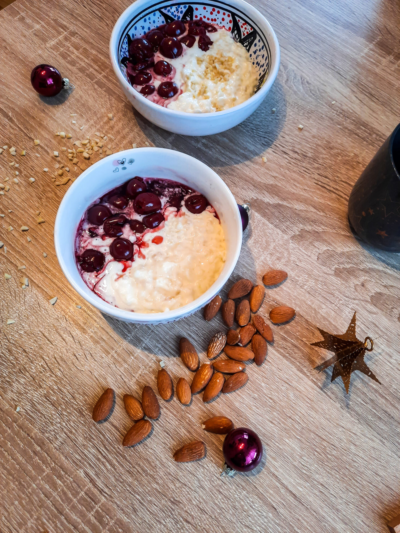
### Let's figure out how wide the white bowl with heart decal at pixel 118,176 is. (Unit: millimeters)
Just about 141 millimeters.

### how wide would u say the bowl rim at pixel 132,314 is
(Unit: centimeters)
Somewhere near 12.9 centimeters.

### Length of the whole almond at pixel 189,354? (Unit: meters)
around 0.028 meters

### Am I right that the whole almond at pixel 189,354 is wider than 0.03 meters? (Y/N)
N.

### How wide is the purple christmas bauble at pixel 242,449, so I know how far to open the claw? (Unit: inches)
Approximately 1.3 inches.

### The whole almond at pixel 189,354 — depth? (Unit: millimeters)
Around 437 millimeters.

